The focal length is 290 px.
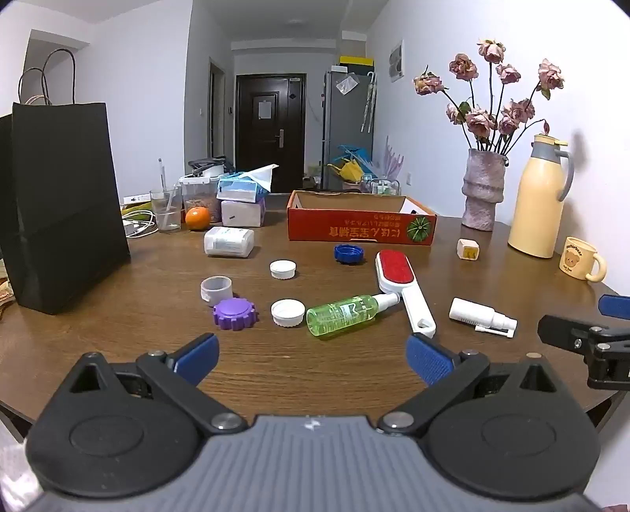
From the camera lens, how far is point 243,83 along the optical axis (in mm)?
4191

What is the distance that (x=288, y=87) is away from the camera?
4.277 meters

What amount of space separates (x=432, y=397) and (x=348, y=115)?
3389 millimetres

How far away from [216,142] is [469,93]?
3.610 m

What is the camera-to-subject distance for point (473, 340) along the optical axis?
32.2 cm

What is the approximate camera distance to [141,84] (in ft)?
7.327

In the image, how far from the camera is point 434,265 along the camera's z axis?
1.748 ft

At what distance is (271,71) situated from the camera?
412.6 centimetres

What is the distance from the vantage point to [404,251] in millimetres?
597

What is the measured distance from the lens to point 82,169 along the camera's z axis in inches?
14.79

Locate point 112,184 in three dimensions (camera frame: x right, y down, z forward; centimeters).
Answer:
(-39.6, -15.4, 46.5)

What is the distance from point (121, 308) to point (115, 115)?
314.4 cm

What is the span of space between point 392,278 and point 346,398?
216mm

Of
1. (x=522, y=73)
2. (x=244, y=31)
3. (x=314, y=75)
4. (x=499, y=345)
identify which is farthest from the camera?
(x=314, y=75)

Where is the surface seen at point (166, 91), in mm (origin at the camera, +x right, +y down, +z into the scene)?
(-1472, -1715, 2317)

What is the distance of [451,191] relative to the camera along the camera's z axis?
57.66 inches

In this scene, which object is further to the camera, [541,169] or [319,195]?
[319,195]

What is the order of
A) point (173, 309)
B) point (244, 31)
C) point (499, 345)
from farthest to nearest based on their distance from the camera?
point (244, 31) > point (173, 309) > point (499, 345)

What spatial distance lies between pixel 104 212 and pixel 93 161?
0.331 ft

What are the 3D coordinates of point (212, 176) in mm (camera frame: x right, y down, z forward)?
(-264, -225, 717)

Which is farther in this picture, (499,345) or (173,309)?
(173,309)

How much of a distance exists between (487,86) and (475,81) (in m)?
0.105

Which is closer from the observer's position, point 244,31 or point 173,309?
point 173,309
